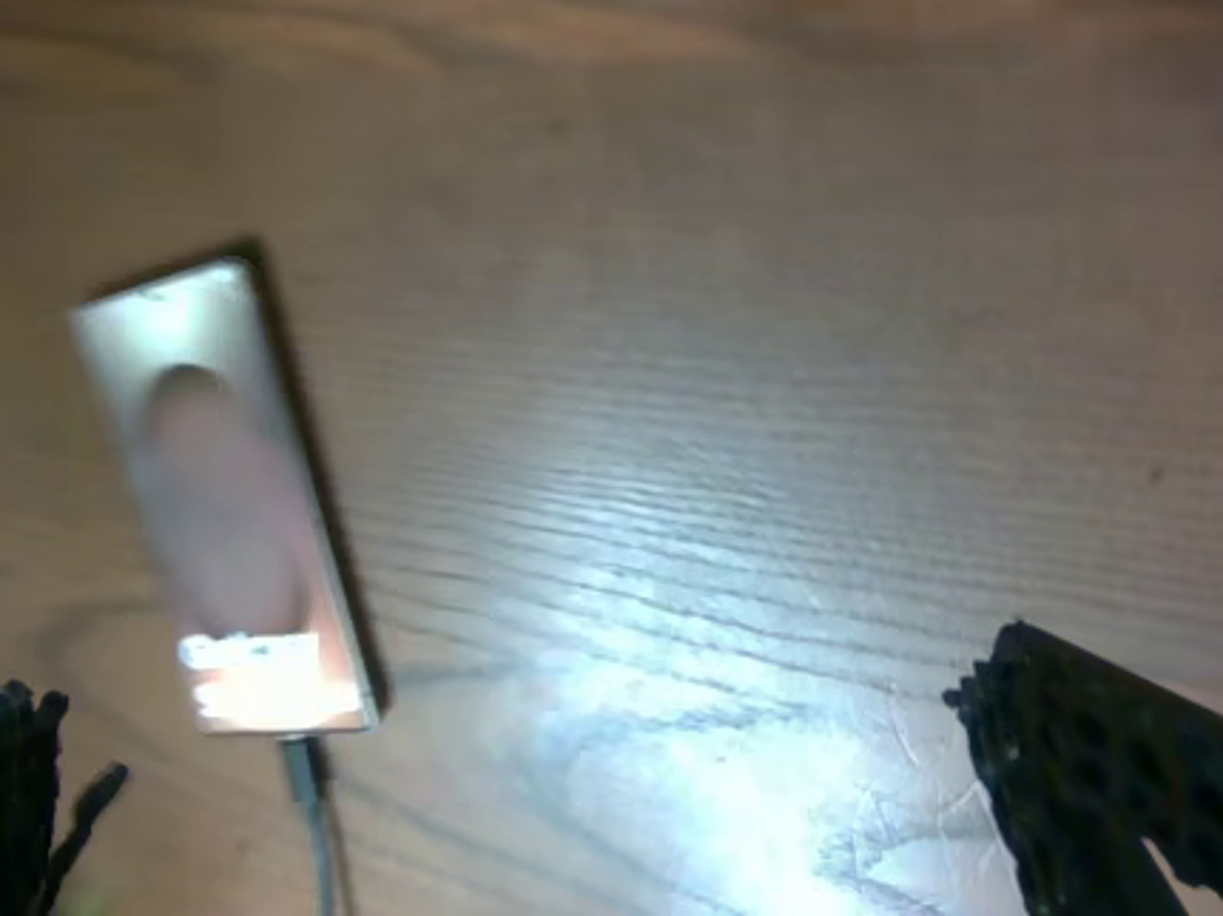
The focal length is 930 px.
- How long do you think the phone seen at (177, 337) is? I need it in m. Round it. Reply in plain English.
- The real-world length of the phone seen at (177, 337) comes to approximately 0.16 m.
